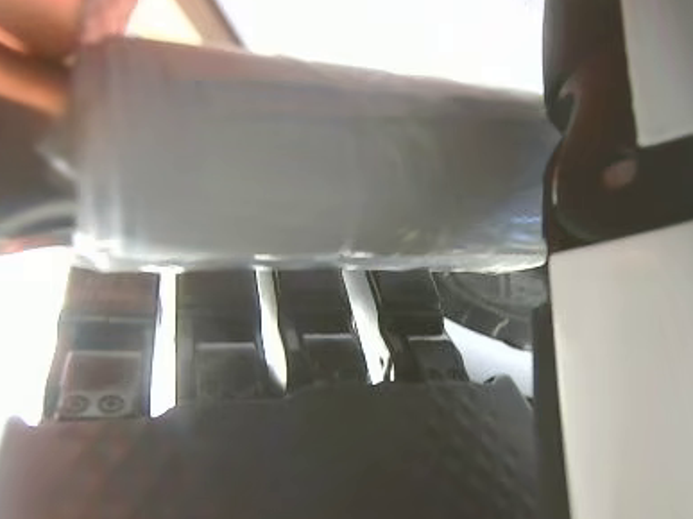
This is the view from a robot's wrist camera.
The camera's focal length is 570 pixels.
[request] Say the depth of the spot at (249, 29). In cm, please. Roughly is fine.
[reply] Its depth is about 23 centimetres.
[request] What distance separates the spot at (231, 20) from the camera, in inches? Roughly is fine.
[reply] Approximately 9 inches.
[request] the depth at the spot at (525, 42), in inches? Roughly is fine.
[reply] 7 inches, roughly.
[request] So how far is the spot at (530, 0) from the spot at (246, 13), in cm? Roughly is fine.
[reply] Best guess: 11 centimetres.
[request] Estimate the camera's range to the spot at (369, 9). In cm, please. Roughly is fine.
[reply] That's 20 centimetres.
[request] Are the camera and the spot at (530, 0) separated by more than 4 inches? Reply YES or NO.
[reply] YES
